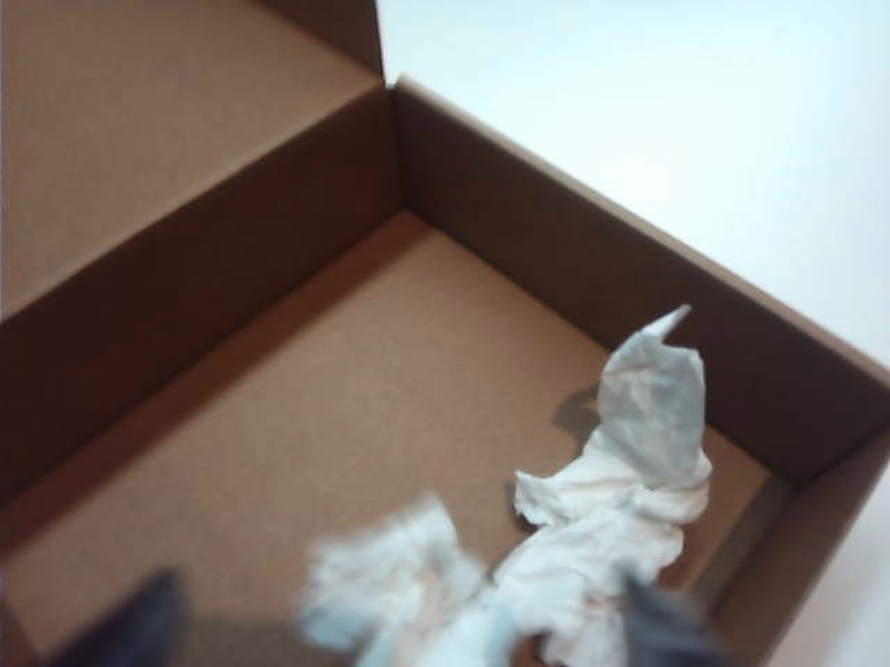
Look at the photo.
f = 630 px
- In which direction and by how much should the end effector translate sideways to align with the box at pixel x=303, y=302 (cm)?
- 5.0 centimeters left.
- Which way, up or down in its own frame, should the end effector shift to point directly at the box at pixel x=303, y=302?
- Down.
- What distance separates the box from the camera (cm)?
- ~24.0 centimeters.
